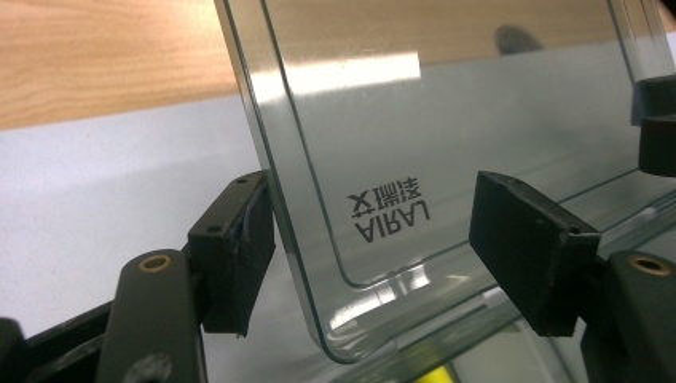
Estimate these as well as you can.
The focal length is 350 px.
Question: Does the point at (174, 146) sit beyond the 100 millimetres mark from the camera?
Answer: Yes

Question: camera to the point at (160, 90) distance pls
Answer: Approx. 158 millimetres

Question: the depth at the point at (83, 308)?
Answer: Approx. 102 millimetres

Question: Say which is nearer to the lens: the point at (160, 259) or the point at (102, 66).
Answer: The point at (160, 259)

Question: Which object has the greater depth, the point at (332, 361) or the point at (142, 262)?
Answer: The point at (332, 361)

